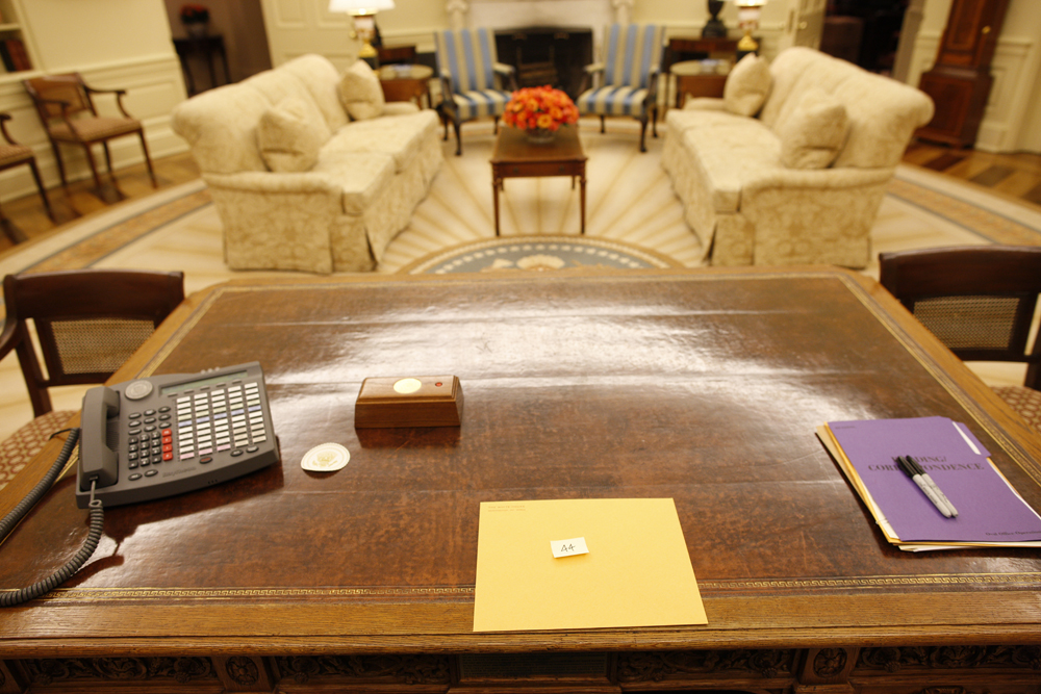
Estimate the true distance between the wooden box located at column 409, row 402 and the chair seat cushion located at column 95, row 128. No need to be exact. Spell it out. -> Three hundred eighty-eight centimetres
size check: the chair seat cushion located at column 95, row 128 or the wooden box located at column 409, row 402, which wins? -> The chair seat cushion
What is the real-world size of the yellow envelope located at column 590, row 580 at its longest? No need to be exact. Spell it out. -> Thirty-one centimetres
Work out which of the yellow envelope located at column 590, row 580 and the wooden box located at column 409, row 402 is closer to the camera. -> The yellow envelope
